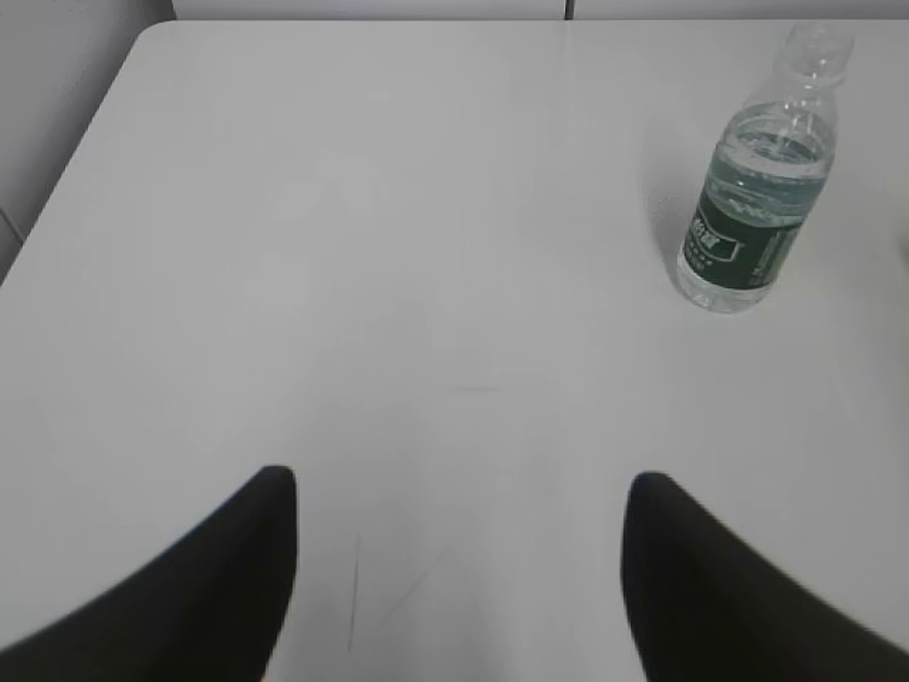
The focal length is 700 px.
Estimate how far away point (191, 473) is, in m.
0.37
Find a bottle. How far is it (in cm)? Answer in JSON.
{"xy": [754, 191], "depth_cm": 37.5}
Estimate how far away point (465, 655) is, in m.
0.31
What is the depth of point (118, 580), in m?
0.34
